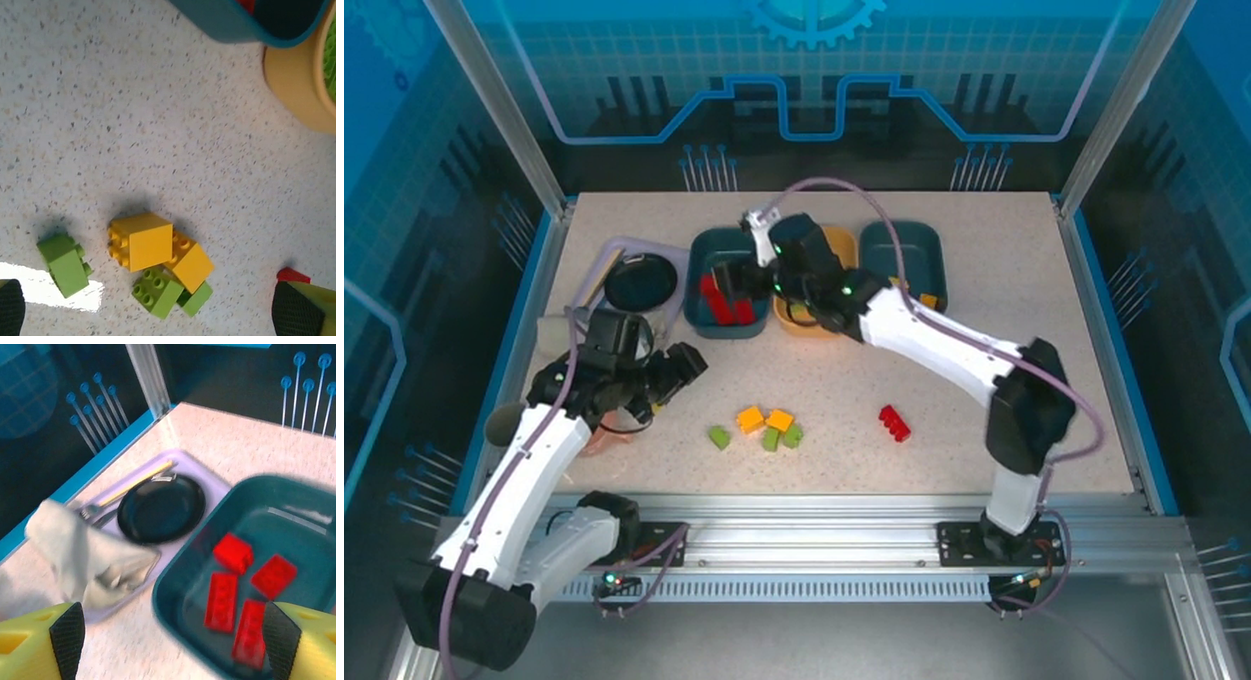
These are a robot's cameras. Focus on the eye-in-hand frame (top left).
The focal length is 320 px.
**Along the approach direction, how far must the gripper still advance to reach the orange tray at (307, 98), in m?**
0.216m

